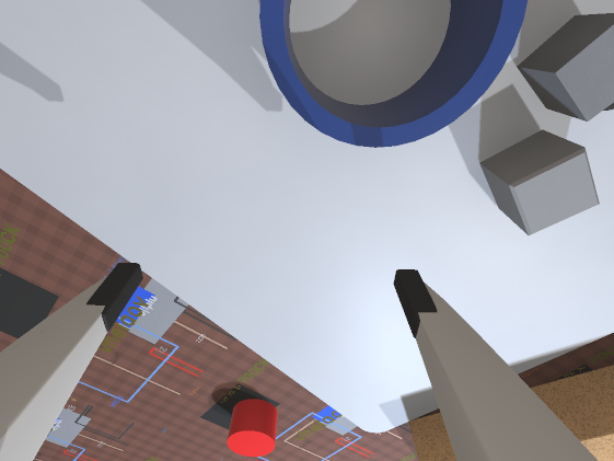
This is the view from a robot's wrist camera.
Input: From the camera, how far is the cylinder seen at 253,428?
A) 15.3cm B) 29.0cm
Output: B) 29.0cm
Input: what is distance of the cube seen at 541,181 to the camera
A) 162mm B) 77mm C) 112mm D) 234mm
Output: A) 162mm
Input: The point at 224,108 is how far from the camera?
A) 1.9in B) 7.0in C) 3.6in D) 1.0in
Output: B) 7.0in
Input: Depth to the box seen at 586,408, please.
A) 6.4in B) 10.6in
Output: B) 10.6in
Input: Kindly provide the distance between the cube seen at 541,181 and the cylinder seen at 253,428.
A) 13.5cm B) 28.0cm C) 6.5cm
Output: B) 28.0cm
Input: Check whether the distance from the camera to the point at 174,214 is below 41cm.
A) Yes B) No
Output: A) Yes
